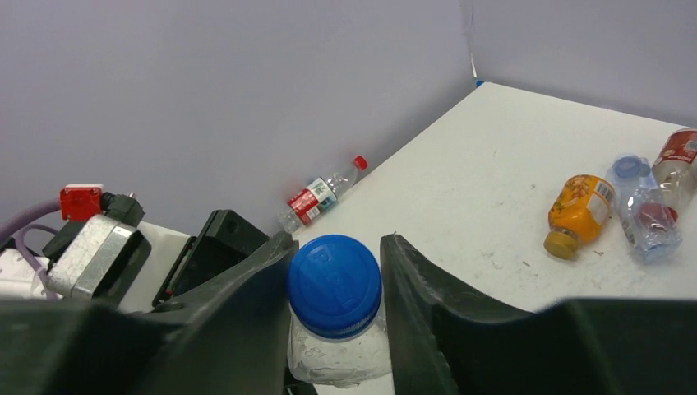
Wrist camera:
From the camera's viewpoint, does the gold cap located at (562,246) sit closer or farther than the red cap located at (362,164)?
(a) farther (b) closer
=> b
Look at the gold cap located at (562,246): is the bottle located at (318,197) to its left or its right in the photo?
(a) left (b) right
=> a
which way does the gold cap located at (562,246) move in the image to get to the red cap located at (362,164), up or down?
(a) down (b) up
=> b
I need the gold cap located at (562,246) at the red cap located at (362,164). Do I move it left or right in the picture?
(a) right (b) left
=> b
